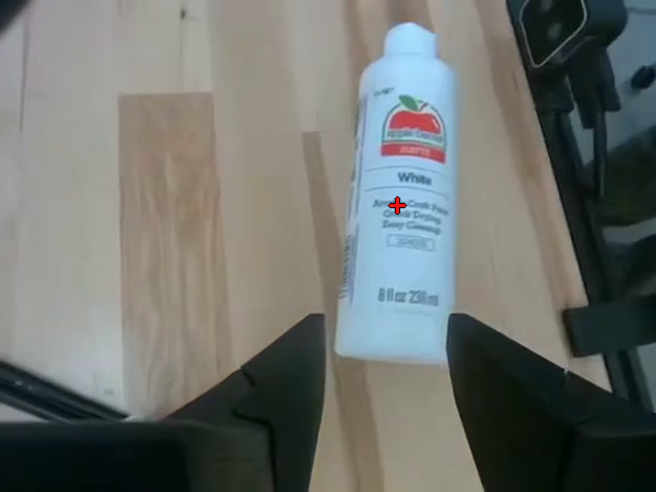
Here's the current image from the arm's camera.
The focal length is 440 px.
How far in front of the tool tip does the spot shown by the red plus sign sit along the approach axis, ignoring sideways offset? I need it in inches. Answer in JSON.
{"estimate_in": 3.1}
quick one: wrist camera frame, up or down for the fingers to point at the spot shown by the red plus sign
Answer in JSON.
{"estimate": "up"}
